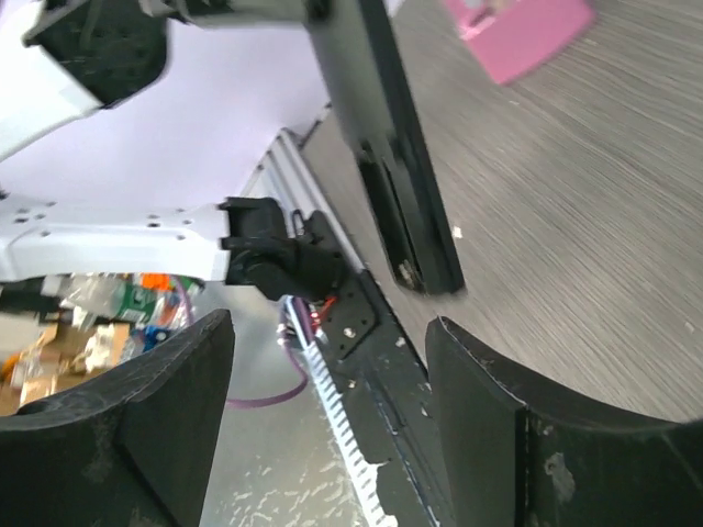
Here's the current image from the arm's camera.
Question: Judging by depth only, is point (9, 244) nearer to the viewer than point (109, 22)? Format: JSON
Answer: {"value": false}

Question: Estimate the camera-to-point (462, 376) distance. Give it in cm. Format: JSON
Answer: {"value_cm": 10.0}

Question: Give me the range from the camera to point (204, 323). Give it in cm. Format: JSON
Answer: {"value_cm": 12.3}

